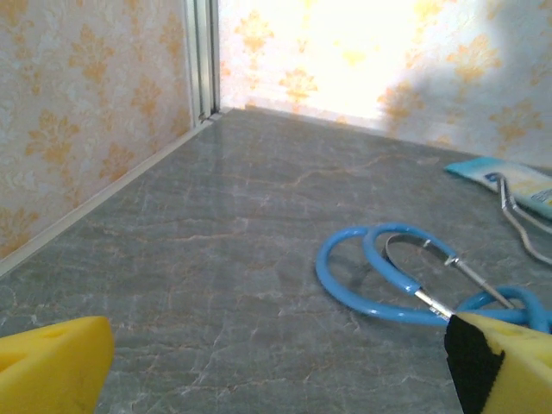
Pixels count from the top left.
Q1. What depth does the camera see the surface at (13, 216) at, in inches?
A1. 11.8 in

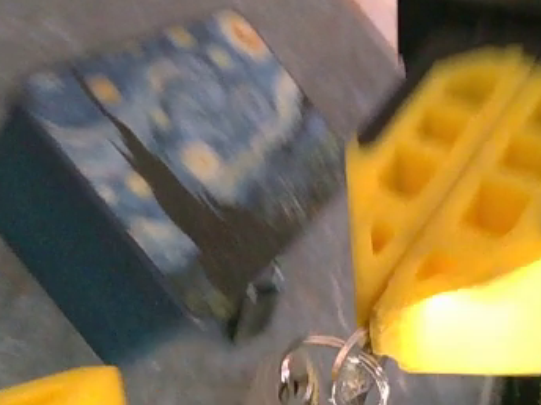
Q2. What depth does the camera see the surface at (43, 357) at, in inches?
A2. 11.3 in

